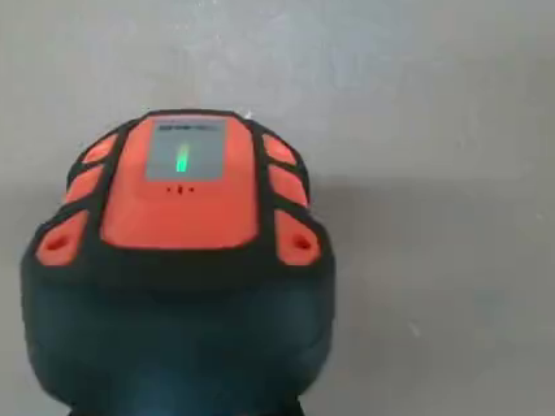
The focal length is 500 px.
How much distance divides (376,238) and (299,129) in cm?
5.1

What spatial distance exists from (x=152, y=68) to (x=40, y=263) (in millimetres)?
119

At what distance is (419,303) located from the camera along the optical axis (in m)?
0.200

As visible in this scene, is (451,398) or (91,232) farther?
(451,398)

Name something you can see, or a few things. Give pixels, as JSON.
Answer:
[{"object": "barcode scanner", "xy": [181, 264]}]

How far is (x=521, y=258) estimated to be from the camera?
0.659ft

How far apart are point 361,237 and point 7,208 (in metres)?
0.136

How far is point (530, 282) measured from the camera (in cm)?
20.3

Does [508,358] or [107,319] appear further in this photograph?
[508,358]

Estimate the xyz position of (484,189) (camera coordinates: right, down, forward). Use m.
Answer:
(0.076, -0.007, 0.196)

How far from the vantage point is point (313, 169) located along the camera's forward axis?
0.621 feet

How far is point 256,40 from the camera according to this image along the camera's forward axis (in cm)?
18.2

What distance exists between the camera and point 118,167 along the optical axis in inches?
3.96

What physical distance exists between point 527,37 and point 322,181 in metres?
0.087

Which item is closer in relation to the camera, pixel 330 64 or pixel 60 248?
pixel 60 248

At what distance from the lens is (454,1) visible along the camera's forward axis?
0.186 metres

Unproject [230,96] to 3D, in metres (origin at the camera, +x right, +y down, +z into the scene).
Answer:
(-0.017, -0.040, 0.183)

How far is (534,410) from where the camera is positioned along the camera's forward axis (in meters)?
0.211
